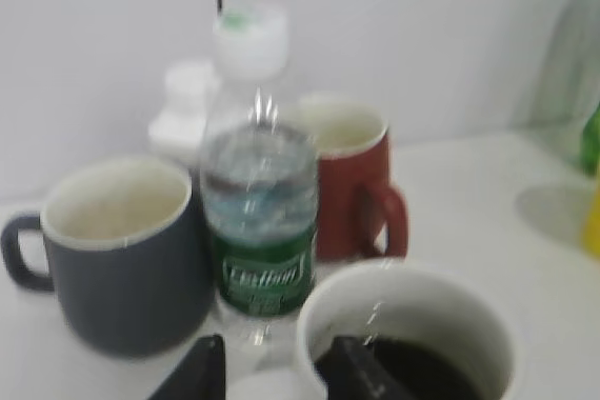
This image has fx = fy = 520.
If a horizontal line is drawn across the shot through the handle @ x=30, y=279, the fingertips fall below it.
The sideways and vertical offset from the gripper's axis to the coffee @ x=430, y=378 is 7 cm to the right and 6 cm down.
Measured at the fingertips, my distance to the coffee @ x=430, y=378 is 13 cm.
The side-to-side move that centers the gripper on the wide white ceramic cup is 6 cm to the right.
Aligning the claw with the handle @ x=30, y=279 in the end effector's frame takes 14 cm to the left and 7 cm down.
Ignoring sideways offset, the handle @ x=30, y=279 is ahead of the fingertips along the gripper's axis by 18 cm.
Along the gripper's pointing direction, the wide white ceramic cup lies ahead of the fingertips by 11 cm.
